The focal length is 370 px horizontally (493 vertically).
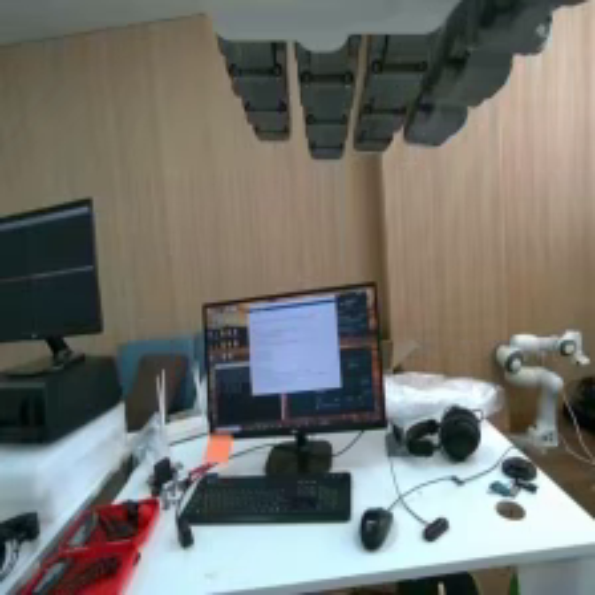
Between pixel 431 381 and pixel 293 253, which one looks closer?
pixel 431 381

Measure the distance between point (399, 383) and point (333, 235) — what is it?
168.0 cm

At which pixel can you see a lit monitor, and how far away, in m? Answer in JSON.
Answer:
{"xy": [296, 359], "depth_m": 1.101}

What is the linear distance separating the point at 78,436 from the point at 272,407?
61.4cm

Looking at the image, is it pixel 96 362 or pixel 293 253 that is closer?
pixel 96 362

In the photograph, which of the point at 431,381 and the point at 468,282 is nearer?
the point at 431,381

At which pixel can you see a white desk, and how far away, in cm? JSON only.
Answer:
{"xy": [431, 559], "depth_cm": 73.8}

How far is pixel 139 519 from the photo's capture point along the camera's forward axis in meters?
0.929

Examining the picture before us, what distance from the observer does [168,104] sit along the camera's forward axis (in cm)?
269.5

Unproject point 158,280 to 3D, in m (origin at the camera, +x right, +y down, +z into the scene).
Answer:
(-1.085, -0.091, 2.750)

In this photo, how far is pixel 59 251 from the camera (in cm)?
119.2

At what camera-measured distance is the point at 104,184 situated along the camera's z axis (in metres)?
2.715

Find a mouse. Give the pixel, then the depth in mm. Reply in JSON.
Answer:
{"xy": [375, 529], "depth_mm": 786}

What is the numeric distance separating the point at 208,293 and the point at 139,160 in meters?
0.907

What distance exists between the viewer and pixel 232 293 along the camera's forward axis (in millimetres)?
2766

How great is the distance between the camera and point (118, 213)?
272.4 cm

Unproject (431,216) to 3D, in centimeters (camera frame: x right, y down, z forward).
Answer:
(91.9, -42.4, 256.3)

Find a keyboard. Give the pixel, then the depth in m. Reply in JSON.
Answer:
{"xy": [266, 498], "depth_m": 0.957}

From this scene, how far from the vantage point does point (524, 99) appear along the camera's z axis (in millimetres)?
2583

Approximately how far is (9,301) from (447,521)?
4.777ft

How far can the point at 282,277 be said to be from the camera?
9.070ft
